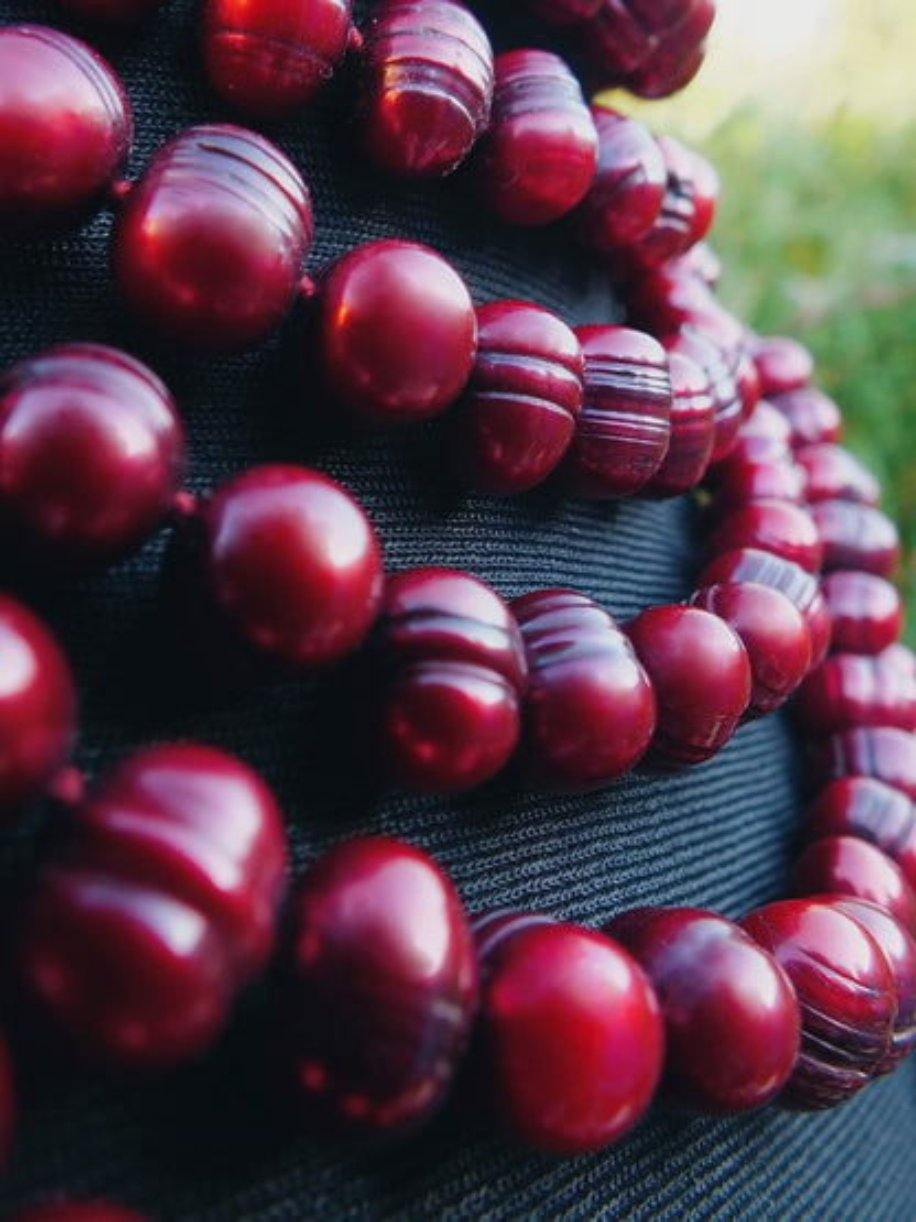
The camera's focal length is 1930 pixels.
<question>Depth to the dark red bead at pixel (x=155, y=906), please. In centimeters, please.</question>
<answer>6.1 centimeters or so.</answer>
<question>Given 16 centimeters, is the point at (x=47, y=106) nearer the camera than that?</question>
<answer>yes</answer>
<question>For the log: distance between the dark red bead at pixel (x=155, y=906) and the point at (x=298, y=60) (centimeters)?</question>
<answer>It comes to 3.6 centimeters.</answer>
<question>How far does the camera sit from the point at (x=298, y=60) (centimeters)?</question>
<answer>It's roughly 7.8 centimeters from the lens.</answer>
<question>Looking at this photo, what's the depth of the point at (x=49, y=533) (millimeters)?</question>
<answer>About 67 millimeters.</answer>
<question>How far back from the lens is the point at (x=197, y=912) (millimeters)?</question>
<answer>I'd estimate 61 millimeters.</answer>
